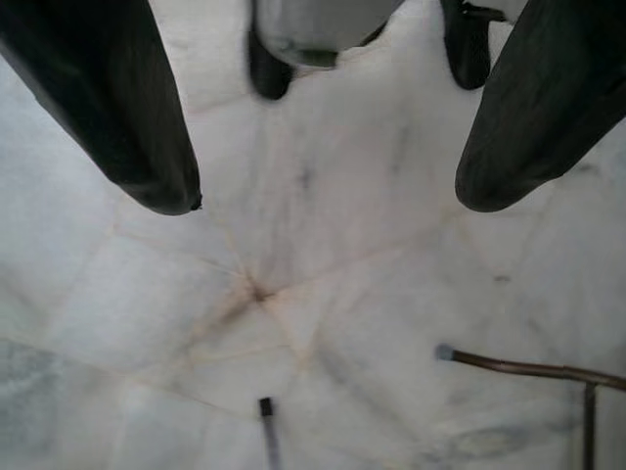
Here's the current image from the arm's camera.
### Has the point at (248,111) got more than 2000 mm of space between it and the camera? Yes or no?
no

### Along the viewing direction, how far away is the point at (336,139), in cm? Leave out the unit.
64.1

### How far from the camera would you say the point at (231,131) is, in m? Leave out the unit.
0.615

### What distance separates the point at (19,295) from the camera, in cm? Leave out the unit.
60.2

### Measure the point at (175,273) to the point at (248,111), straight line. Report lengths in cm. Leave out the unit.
28.5

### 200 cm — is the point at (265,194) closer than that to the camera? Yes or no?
yes

